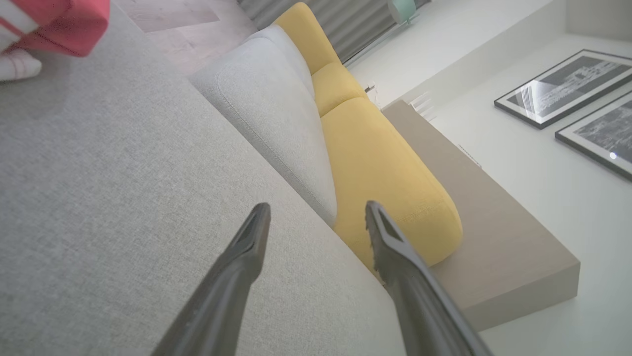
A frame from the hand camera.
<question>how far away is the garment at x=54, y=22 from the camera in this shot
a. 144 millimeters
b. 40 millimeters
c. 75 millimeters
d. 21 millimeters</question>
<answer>a. 144 millimeters</answer>
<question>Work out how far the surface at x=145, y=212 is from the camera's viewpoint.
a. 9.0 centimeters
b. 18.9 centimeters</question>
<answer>b. 18.9 centimeters</answer>
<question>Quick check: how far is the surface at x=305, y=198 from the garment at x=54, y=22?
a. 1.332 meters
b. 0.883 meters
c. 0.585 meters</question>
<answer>c. 0.585 meters</answer>
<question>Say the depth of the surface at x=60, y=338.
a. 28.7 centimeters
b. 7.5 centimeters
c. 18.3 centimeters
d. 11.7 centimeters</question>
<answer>d. 11.7 centimeters</answer>
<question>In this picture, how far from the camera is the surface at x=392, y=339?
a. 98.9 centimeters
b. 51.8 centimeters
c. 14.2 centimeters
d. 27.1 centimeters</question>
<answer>b. 51.8 centimeters</answer>
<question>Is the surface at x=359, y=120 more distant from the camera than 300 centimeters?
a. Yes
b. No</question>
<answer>b. No</answer>
